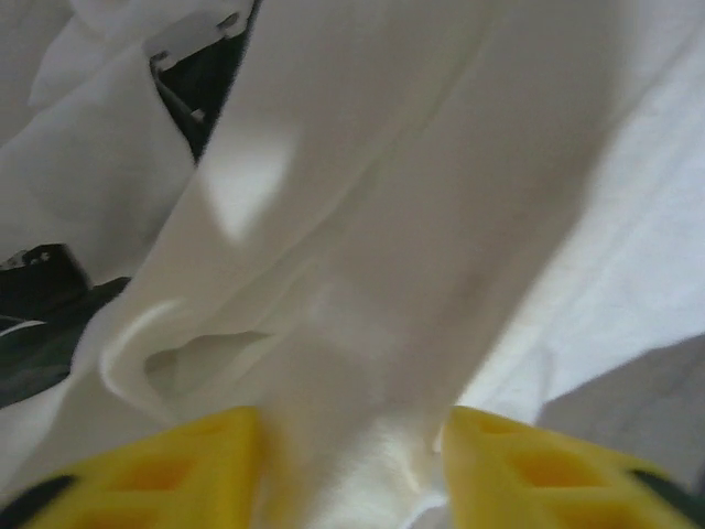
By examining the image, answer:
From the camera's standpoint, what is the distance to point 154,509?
2.31 inches

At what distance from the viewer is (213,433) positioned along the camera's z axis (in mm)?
78

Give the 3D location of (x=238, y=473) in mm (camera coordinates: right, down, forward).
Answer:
(-16, 31, 65)

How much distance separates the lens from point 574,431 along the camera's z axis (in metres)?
0.228

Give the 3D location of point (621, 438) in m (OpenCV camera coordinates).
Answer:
(0.150, 0.094, 0.233)

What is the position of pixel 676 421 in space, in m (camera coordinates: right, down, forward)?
(0.189, 0.089, 0.244)

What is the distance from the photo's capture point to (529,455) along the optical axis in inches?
2.78

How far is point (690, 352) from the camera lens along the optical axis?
0.263m

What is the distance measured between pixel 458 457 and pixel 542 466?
0.045 feet

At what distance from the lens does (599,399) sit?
0.779ft

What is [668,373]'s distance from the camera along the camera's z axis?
254 millimetres

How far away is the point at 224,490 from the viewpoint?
6.4cm

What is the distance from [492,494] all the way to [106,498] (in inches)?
2.10

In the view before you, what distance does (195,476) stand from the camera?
0.209 ft

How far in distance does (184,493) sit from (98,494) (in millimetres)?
12
